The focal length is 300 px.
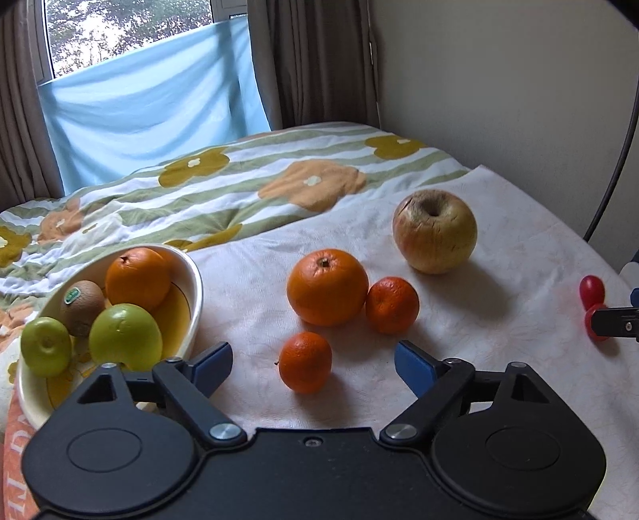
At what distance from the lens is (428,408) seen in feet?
0.233

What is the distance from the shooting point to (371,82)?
1198 mm

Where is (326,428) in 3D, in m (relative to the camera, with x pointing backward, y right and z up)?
(-0.161, 0.008, -0.089)

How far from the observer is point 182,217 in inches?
28.40

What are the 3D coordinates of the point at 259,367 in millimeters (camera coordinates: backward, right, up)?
(-193, -36, -60)

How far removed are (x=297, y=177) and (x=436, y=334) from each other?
700 mm

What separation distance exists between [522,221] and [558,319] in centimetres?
14.9

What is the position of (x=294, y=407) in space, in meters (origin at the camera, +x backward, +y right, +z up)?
(-0.172, -0.012, -0.080)

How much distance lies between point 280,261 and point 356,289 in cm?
9.4

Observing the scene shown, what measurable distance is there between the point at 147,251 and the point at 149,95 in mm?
1354

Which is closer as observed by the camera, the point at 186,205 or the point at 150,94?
the point at 186,205

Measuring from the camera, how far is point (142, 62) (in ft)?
3.093

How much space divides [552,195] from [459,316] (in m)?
0.777

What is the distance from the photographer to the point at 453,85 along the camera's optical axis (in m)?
0.815

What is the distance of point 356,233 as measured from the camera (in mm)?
291

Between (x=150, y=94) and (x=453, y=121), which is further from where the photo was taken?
(x=150, y=94)

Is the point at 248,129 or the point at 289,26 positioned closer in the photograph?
the point at 289,26

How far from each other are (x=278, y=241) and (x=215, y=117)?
1328 mm

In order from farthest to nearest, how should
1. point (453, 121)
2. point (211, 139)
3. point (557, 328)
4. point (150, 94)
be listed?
point (211, 139)
point (150, 94)
point (453, 121)
point (557, 328)

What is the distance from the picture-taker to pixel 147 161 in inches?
48.96

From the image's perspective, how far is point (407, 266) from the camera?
0.832 ft

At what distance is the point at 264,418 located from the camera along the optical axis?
0.550ft

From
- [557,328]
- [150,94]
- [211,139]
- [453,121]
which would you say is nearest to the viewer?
[557,328]
